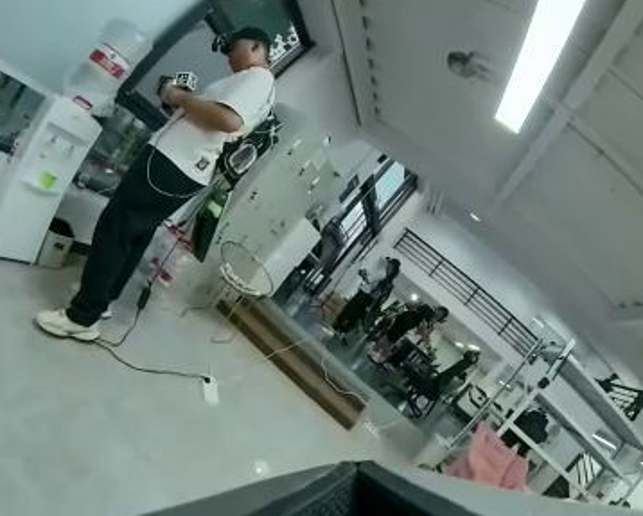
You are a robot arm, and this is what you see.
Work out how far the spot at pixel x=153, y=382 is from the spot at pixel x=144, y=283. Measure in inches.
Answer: around 41.9 in
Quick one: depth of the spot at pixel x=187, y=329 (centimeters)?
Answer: around 194.9 cm
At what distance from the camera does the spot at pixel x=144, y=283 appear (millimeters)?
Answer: around 2015 mm
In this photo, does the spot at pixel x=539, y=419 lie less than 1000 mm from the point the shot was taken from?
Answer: no
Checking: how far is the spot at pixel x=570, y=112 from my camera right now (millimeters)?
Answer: around 1320 mm
